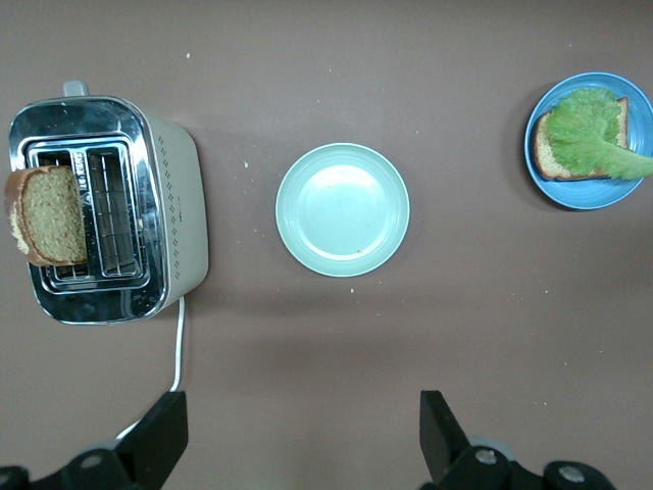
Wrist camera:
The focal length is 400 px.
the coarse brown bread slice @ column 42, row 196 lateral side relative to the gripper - Left
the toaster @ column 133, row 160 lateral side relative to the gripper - Left
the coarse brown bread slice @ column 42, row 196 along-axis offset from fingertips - 24.1 cm
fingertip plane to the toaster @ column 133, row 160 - 26.6 cm
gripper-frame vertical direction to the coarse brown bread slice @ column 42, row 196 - Up
